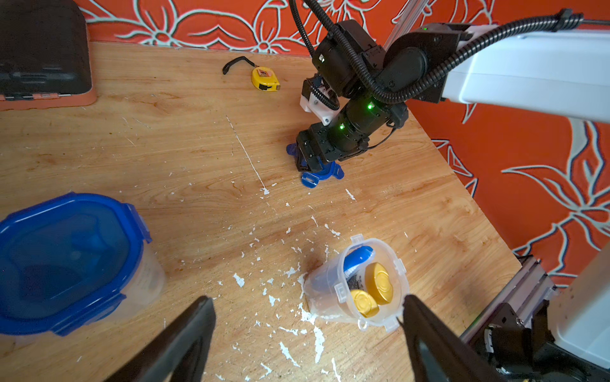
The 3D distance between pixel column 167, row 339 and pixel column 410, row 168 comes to 58 centimeters.
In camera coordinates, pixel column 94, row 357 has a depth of 22 centimeters.
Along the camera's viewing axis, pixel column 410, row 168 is 55 centimeters out.
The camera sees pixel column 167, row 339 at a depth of 7 centimeters.
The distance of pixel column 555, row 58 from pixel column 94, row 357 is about 49 centimeters.
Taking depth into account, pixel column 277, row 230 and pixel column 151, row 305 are 18 centimeters apart.
